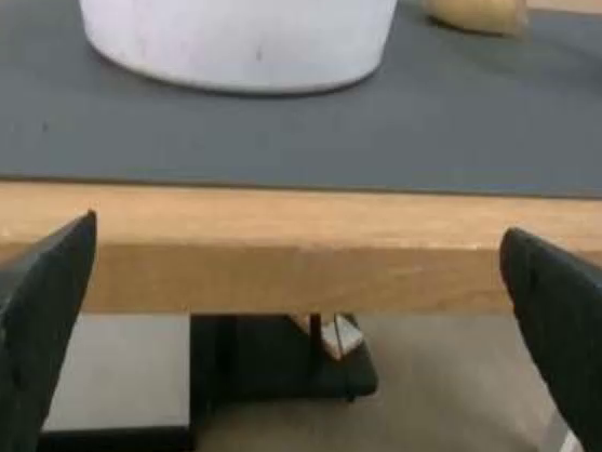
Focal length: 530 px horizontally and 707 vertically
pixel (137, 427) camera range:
1085 mm
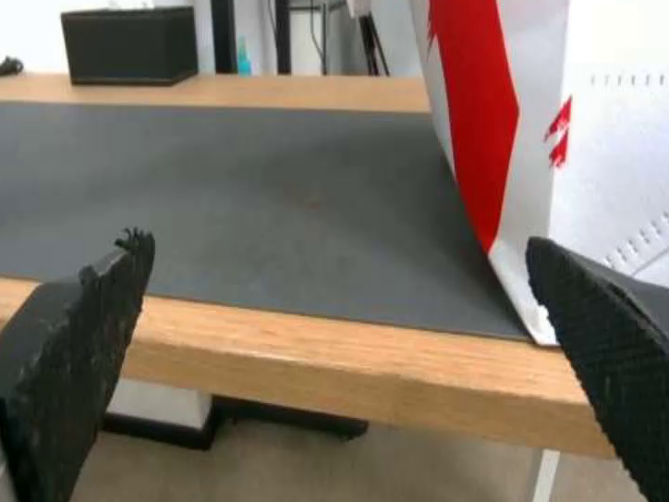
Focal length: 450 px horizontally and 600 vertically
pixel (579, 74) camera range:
222 mm
